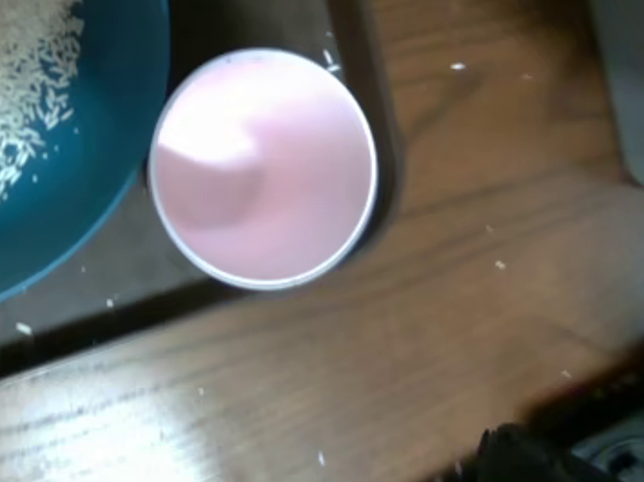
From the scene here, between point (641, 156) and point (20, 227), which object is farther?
point (641, 156)

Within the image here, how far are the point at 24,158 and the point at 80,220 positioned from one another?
0.048m

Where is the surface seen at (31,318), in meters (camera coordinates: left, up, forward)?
(0.125, -0.033, 0.238)

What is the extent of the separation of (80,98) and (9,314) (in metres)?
0.097

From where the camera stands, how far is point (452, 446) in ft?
1.111

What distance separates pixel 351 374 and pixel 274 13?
0.592 ft

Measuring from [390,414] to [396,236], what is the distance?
0.094m

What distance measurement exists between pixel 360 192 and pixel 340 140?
20 millimetres

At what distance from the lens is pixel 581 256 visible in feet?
1.195

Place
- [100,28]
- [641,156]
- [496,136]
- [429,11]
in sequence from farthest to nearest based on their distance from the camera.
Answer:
[641,156], [496,136], [429,11], [100,28]

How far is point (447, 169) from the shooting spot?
0.321 metres

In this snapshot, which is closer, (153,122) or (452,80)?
(153,122)

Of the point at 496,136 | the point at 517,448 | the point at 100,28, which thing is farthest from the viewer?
the point at 496,136

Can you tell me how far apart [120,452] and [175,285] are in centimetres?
8.2

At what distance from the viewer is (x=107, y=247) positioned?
0.820ft

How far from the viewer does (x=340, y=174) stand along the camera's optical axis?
0.212 metres

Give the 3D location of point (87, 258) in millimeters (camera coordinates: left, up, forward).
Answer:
(103, -7, 246)

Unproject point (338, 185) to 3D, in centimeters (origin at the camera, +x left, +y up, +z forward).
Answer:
(-0.5, 2.0, 21.3)

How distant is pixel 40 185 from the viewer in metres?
0.231

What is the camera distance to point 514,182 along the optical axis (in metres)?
0.340

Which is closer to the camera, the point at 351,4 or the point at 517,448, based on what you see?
the point at 517,448

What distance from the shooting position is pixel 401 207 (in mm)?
311

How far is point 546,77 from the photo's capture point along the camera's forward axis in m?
0.343
